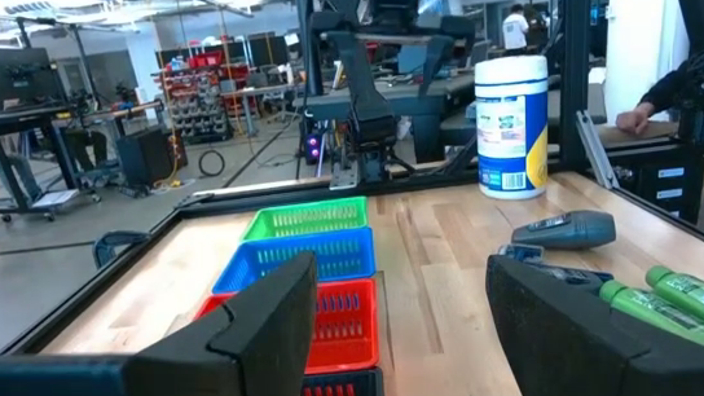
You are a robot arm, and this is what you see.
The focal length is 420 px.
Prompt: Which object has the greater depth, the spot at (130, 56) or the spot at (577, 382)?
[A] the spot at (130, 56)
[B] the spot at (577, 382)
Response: [A] the spot at (130, 56)

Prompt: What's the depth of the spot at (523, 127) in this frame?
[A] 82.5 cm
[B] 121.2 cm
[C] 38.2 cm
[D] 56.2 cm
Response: [D] 56.2 cm

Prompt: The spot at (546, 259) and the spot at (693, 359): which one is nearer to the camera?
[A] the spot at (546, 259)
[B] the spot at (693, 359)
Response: [B] the spot at (693, 359)

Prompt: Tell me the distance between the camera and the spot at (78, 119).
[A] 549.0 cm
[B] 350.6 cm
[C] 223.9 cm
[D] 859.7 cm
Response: [B] 350.6 cm

